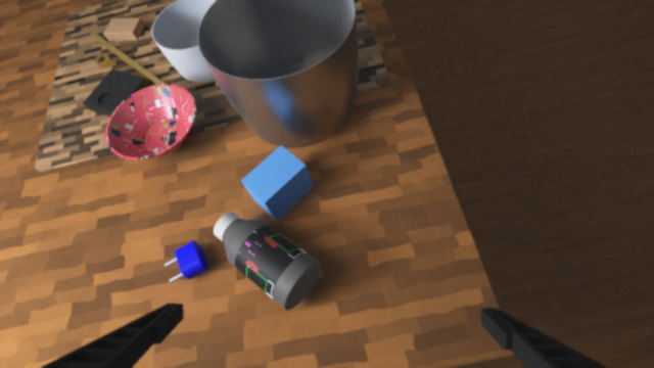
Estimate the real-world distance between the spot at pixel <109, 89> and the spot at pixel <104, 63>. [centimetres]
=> About 7.0cm.
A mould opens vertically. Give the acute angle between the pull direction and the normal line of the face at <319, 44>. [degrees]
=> About 82°.
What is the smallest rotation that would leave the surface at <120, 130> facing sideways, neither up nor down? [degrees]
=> About 38°.
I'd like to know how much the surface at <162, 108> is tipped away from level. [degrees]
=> About 49°.
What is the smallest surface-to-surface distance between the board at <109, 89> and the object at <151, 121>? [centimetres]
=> About 3.4cm.
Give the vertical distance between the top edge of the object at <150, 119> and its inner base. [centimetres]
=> About 3.4cm.
